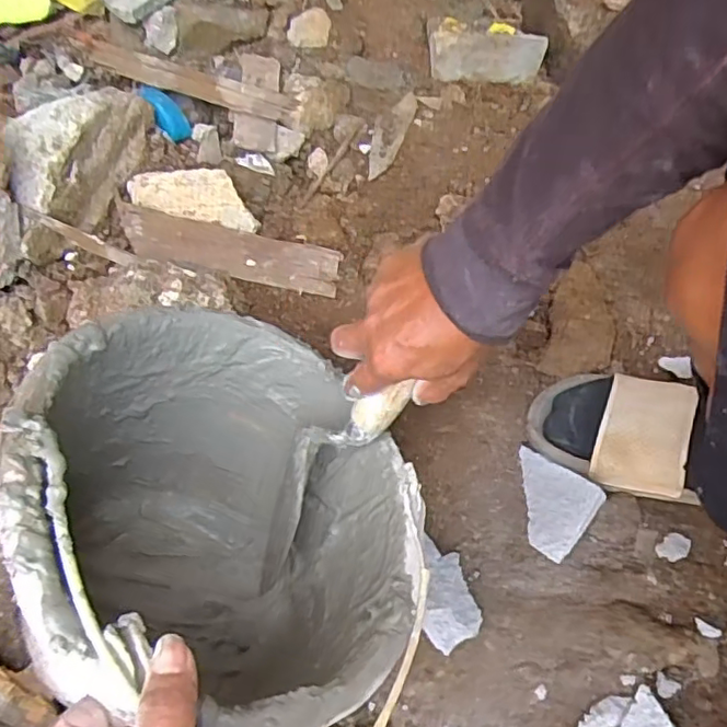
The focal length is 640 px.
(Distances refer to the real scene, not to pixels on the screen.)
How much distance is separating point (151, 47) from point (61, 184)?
198mm

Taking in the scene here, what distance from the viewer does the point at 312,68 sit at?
0.729 m

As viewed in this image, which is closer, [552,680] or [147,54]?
[552,680]

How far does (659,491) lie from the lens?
0.565 meters

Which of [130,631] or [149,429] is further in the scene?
[149,429]

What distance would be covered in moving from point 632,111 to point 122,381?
375 mm

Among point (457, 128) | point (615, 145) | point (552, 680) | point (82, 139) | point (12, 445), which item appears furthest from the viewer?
point (457, 128)

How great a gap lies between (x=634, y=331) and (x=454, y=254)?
0.370 meters

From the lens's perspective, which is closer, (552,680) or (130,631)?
(130,631)

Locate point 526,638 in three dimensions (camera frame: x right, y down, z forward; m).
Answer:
(0.133, 0.225, 0.526)

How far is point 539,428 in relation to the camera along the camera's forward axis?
23.05 inches

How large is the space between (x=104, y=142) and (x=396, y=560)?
467 mm

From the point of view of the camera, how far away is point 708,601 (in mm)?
533

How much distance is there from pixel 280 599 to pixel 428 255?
0.310 metres

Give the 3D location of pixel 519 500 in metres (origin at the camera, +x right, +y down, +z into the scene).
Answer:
(0.143, 0.126, 0.588)

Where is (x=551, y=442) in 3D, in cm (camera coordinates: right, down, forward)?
(17.0, 7.2, 58.1)

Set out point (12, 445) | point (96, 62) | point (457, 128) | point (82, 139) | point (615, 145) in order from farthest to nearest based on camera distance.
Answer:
point (457, 128) → point (96, 62) → point (82, 139) → point (12, 445) → point (615, 145)

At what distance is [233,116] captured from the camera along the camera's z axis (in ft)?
2.234

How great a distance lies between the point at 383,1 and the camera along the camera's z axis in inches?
30.87

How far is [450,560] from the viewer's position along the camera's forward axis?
0.551 metres

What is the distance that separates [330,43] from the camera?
74.2 centimetres

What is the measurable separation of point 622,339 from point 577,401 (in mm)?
91

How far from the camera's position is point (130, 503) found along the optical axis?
0.542m
